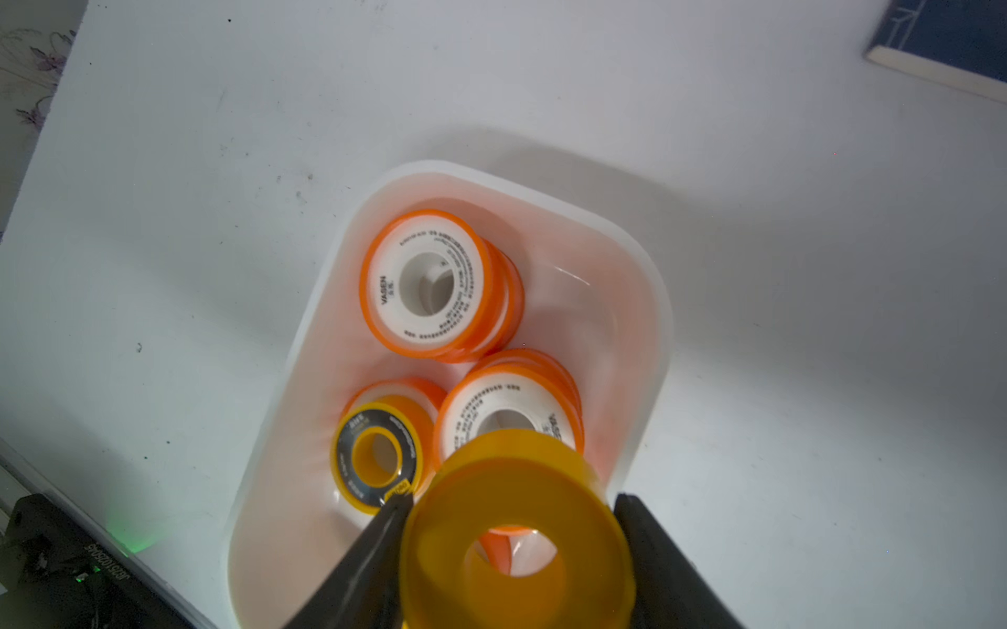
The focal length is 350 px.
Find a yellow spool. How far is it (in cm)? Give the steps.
Pixel: (512, 477)
Edges: (405, 529), (620, 529)
Size in pixels = 620 - 405 = 215 px
True size ≈ 4.4 cm
Depth = focal length × true size / size in pixels = 350 × 4.4 / 215 = 7.2 cm
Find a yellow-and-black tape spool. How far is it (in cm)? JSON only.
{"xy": [372, 473], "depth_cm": 18.4}
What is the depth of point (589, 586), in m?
0.07
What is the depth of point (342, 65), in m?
0.25
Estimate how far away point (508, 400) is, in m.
0.16
